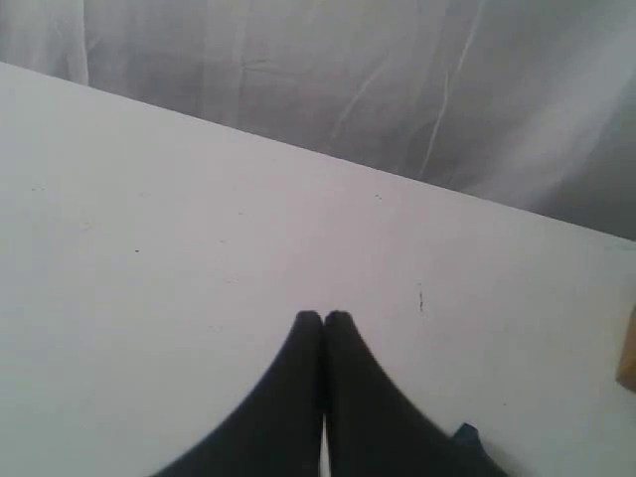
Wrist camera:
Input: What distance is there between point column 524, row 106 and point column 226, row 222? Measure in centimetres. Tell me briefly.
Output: A string stretched from point column 524, row 106 to point column 226, row 222 would measure 47.3 cm.
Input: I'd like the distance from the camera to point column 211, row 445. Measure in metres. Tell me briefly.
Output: Point column 211, row 445 sits 0.066 m from the camera.
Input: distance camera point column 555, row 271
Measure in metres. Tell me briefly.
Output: The estimated depth of point column 555, row 271 from the camera is 0.590 m.
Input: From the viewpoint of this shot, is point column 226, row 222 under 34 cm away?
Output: No.
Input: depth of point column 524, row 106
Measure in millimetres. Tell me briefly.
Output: The range from the camera to point column 524, row 106 is 716 mm.
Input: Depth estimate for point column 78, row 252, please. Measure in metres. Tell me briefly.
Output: In this image, the depth of point column 78, row 252 is roughly 0.432 m.
